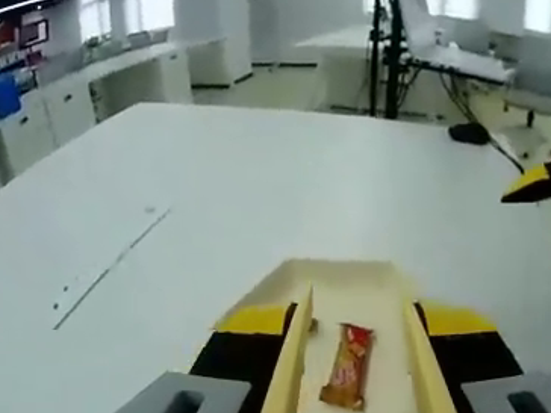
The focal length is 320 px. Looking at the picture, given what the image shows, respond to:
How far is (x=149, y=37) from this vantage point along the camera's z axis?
3857 mm

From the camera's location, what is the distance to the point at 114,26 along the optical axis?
5.00 metres

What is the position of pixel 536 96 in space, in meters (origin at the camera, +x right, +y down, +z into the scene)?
(2.036, -0.849, 1.794)

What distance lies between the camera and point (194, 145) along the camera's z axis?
0.70m

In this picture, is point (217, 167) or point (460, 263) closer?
point (460, 263)

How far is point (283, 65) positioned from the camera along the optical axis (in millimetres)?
4556

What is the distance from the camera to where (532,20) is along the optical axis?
8.638ft

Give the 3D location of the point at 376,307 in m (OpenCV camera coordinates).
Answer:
(0.098, 0.106, 0.305)

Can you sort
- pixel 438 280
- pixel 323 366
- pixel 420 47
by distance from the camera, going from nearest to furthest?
pixel 323 366, pixel 438 280, pixel 420 47

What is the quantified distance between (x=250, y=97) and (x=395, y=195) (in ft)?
10.72

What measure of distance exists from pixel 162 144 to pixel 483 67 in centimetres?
84.7

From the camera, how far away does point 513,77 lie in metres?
1.91

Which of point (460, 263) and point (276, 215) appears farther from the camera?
point (276, 215)

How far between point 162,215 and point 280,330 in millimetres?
440

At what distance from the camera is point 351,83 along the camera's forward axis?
7.306 feet

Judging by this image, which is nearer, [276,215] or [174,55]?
[276,215]

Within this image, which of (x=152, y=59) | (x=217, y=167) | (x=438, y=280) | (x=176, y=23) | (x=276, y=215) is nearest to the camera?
(x=438, y=280)

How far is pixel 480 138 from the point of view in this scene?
1.870 feet

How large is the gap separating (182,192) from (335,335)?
0.36 metres

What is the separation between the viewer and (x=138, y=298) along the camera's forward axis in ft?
1.17

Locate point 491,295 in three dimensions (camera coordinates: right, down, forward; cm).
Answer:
(22.8, 10.7, 28.4)

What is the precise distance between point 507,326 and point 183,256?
39.2 centimetres

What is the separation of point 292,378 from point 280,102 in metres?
3.32
